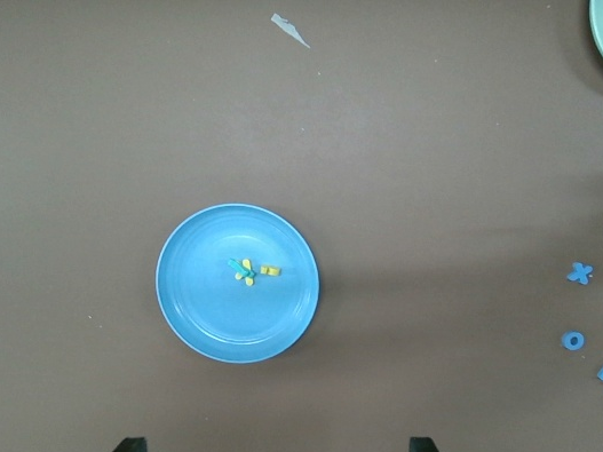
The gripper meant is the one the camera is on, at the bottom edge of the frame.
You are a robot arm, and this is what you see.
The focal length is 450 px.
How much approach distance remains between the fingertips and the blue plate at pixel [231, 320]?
15.6 inches
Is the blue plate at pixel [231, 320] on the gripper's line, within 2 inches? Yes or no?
No
